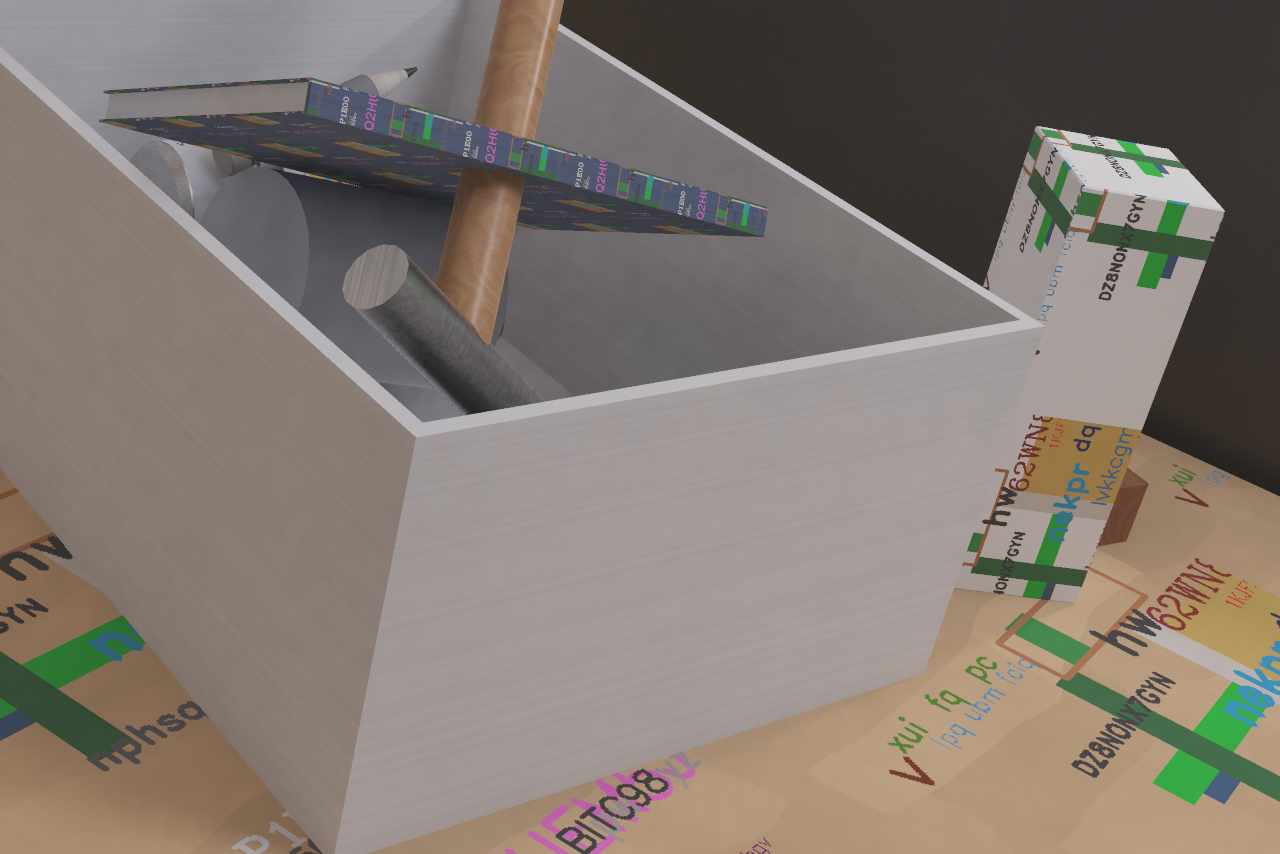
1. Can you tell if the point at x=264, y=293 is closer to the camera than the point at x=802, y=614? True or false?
true
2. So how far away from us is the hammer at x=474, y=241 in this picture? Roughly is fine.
It's 776 mm away.
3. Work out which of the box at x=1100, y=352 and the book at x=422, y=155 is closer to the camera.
That's the book.
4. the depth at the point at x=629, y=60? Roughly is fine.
Estimated at 1300 mm.
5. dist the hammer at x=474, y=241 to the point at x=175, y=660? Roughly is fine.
About 193 mm.
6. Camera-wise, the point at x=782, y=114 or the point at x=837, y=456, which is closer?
The point at x=837, y=456, it seems.
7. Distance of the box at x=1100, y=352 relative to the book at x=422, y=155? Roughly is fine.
About 322 mm apart.
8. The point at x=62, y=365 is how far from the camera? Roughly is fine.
The point at x=62, y=365 sits about 817 mm away.
